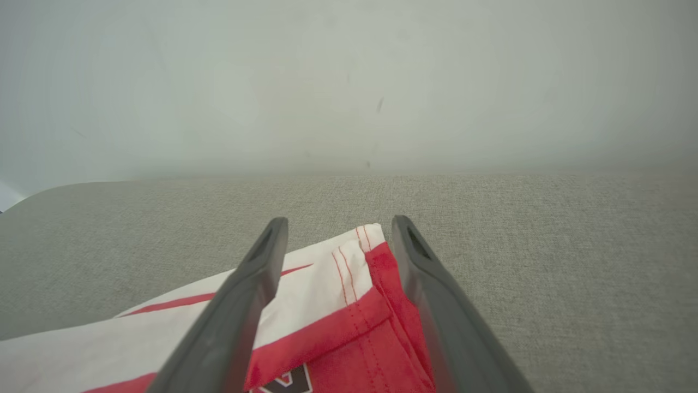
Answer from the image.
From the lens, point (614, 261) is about 5.1 inches away.
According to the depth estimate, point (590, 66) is 9.9 inches from the camera.
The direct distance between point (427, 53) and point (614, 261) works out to 9.7 inches.
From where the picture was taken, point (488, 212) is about 6.7 inches away.
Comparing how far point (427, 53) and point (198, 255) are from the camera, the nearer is point (198, 255).
